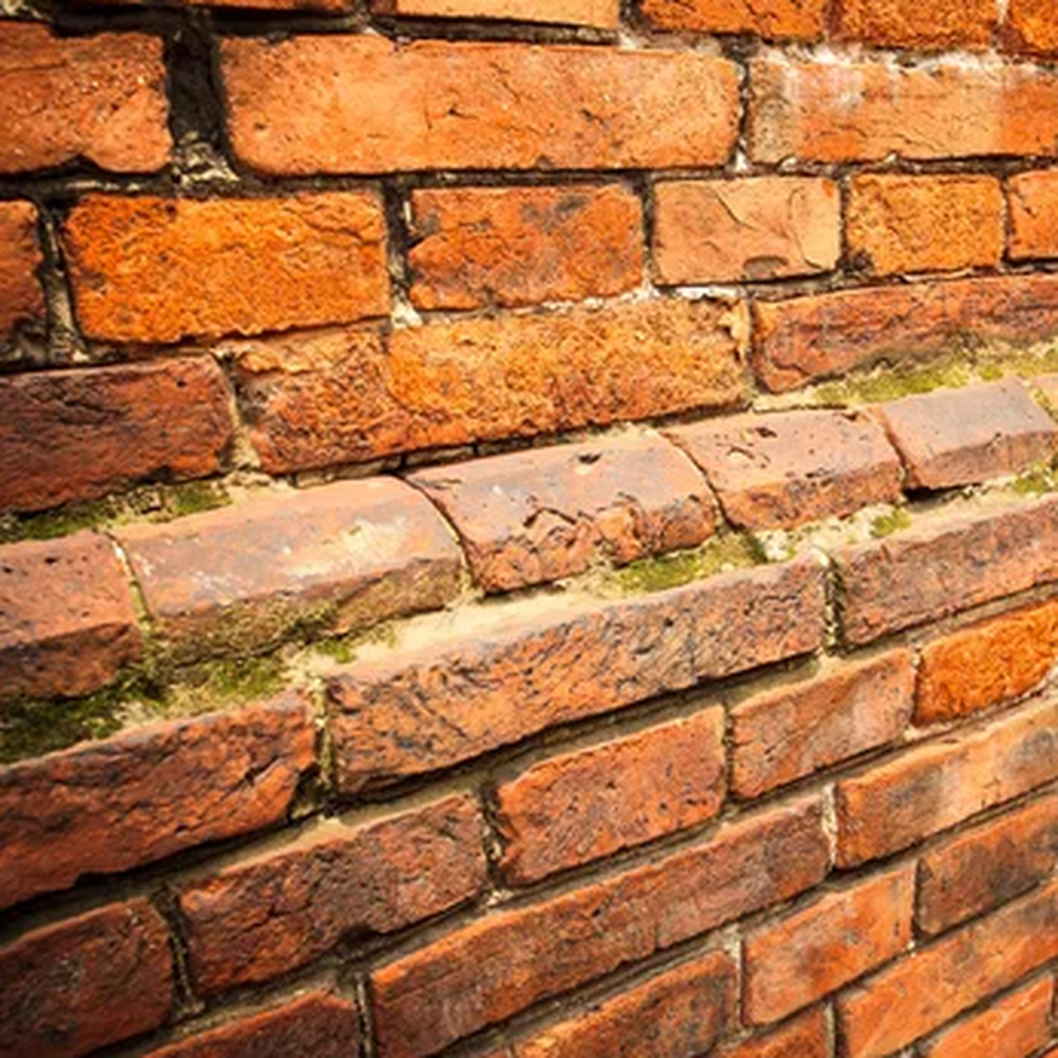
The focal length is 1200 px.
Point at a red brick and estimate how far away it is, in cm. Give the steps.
Pixel: (484, 102)
Endpoints: (227, 102), (735, 108)
Span in pixels = sqrt((735 - 227)**2 + (108 - 102)**2) = 508 px
Physical span ~ 19.5 cm
Depth = focal length * physical span / span in pixels = 1200 * 19.5 / 508 = 46.1 cm
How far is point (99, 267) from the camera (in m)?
0.414
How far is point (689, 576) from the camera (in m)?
0.521
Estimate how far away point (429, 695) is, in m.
0.463
